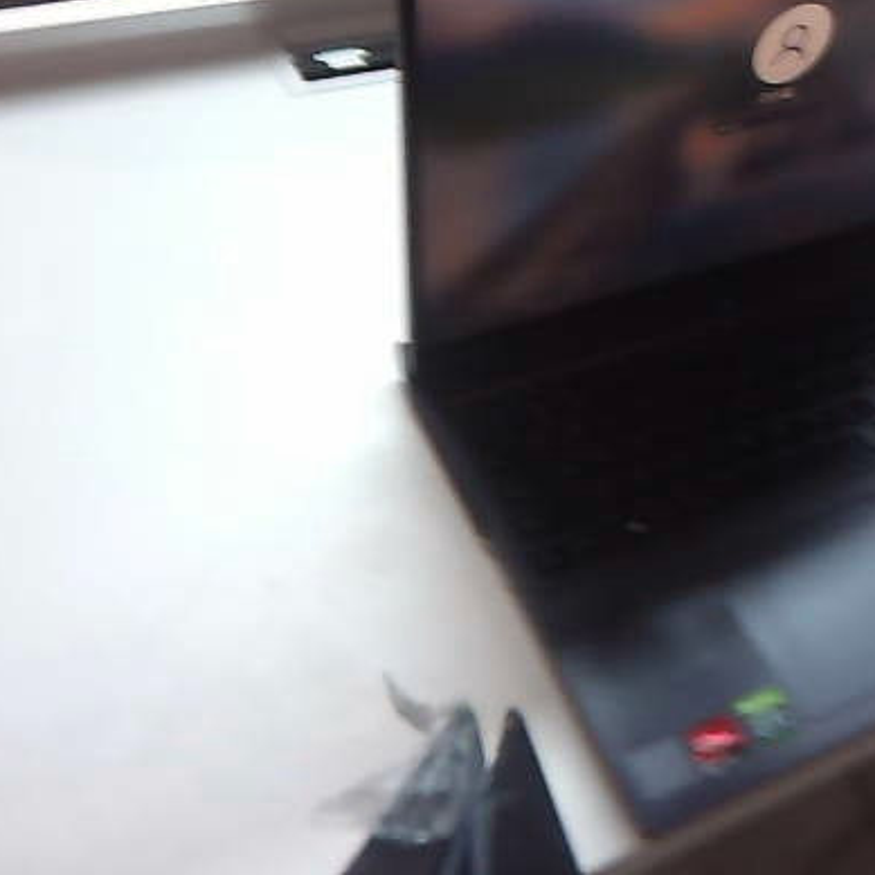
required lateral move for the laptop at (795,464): Right.
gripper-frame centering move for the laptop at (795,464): 10.5 centimetres to the right, 20.1 centimetres down.
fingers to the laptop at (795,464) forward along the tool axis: 32.1 centimetres.
